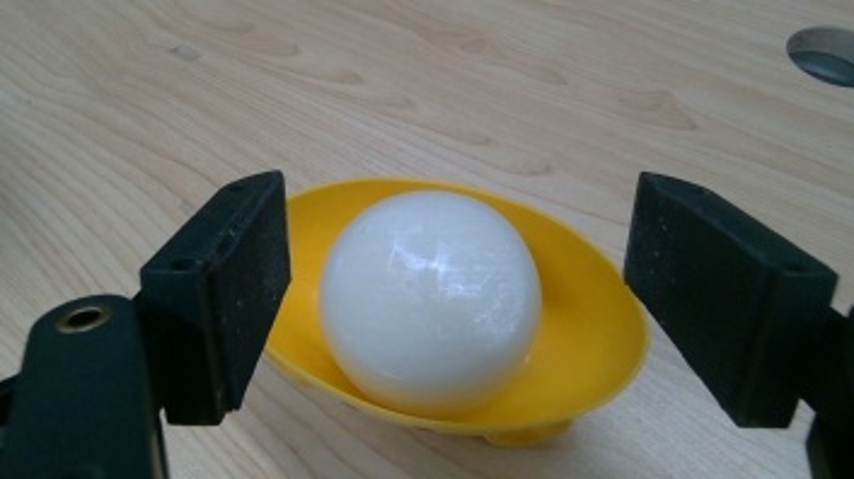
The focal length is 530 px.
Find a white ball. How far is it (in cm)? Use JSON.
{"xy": [431, 286], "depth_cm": 14.6}
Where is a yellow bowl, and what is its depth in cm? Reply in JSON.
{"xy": [589, 349], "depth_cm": 15.6}
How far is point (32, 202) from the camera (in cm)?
26.2
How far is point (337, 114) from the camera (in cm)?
28.1
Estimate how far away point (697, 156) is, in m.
0.246
